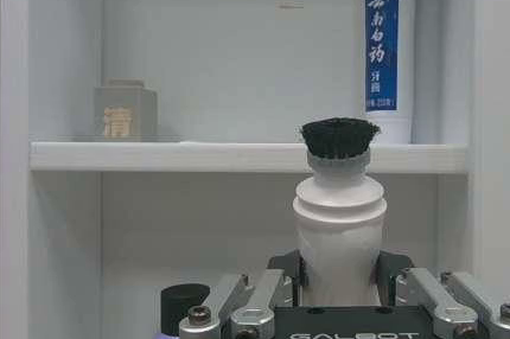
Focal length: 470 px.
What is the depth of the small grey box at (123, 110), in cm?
30.6
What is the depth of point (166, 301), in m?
0.310
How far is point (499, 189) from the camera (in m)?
0.249
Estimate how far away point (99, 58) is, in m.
0.360
